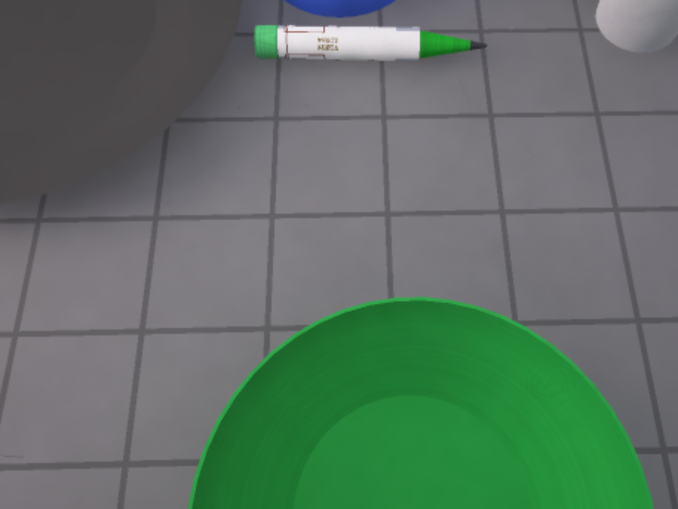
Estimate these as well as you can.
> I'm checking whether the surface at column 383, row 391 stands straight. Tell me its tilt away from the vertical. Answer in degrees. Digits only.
45
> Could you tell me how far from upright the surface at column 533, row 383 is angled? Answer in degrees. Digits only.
34
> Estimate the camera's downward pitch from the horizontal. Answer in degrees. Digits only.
68
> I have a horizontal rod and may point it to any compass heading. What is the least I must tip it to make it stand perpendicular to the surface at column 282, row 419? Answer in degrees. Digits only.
38
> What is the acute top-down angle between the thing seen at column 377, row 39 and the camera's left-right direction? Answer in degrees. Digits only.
2
